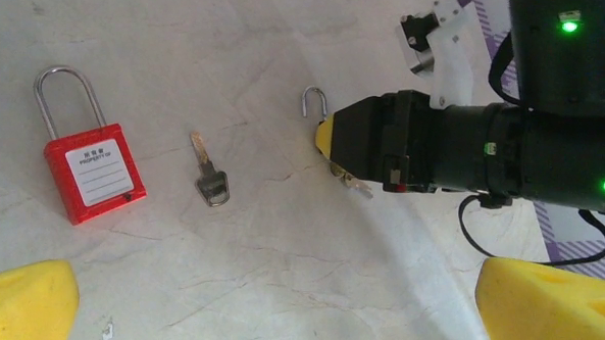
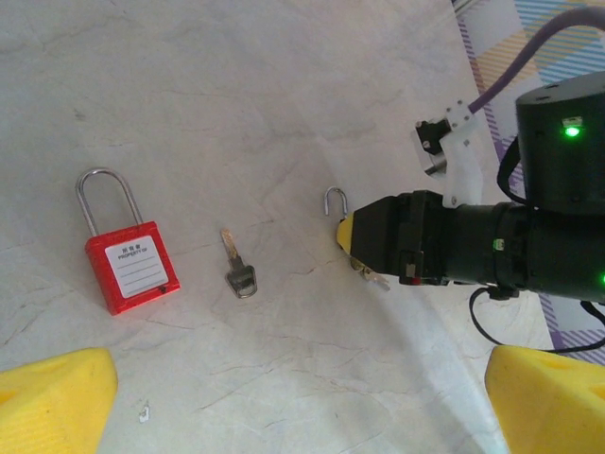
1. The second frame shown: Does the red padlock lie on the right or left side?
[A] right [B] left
B
